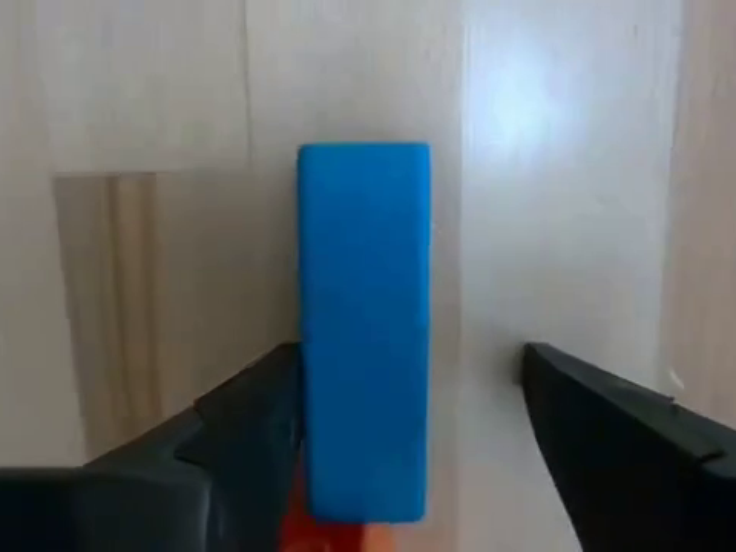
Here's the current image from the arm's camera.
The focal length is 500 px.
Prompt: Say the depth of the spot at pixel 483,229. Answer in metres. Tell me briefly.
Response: 0.106 m or so.

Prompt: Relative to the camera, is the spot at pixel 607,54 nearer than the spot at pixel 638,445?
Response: no

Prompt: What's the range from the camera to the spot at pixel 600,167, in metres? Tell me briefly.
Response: Estimated at 0.103 m.

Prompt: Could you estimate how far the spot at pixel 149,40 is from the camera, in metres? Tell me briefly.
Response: Depth: 0.102 m.

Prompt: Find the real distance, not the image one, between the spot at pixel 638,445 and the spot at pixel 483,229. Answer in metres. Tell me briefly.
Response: roughly 0.053 m

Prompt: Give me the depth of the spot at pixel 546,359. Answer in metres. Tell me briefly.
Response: Around 0.095 m.

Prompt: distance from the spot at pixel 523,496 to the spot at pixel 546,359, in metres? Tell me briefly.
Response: About 0.040 m apart.

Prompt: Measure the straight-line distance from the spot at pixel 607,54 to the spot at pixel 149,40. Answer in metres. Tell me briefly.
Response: Straight line: 0.094 m.

